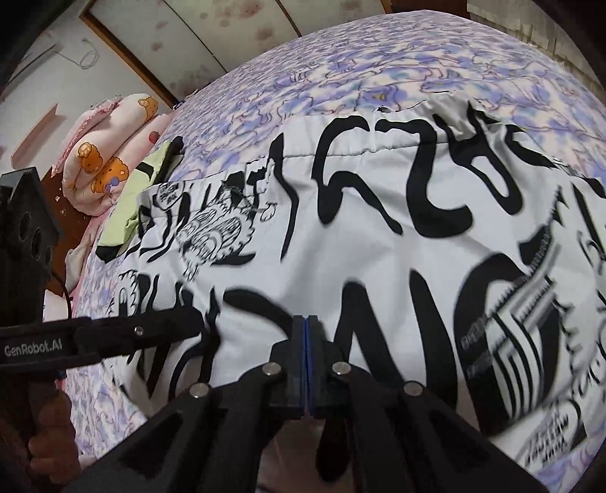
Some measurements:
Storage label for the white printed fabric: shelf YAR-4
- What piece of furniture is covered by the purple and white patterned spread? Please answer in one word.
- Bed
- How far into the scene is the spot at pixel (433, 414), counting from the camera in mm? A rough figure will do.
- 50mm
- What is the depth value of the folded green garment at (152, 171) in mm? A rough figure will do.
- 453mm
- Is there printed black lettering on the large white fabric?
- Yes, the white fabric bears large black lettering.
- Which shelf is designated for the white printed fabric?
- Shelf YAR-4
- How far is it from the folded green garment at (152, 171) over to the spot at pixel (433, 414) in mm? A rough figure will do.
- 637mm
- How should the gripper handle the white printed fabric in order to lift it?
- It should pinch a fold of the fabric gently between its jaws and lift slowly so that the cloth does not snag or stretch.
